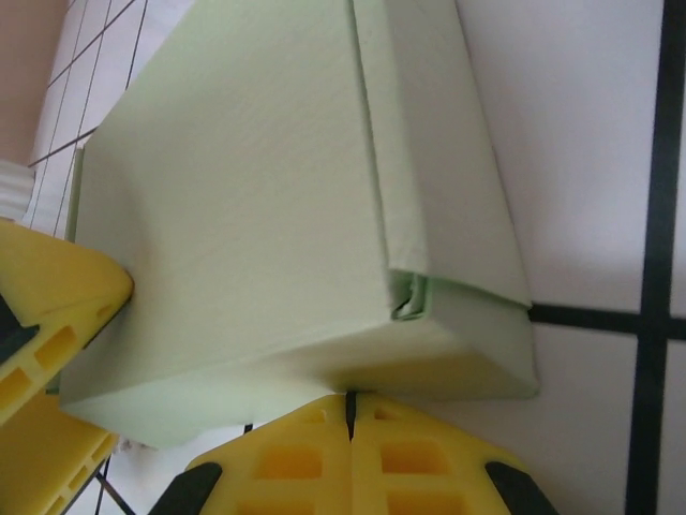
From where the camera sits, does the surface at <552, 474> lie nearer than the surface at <229, 165>?
Yes
What distance is the surface at <617, 411> from the camera at?
About 6.9 centimetres
is the surface at <516, 342> closer than 4 centimetres to the camera
No
Tell me if the surface at <226, 53> is beyond 20 centimetres from the camera.
No
How far do you reckon the surface at <516, 342> is from the surface at <229, 165>?
About 6.9 centimetres
How far does the surface at <277, 226> lie from the point of view of this shot?
About 7.8 centimetres
I want to know how far the surface at <321, 234> is from the camera.
About 6.9 centimetres
Any idea how far the surface at <226, 53> is from the surface at <552, 474>?
About 11.4 centimetres
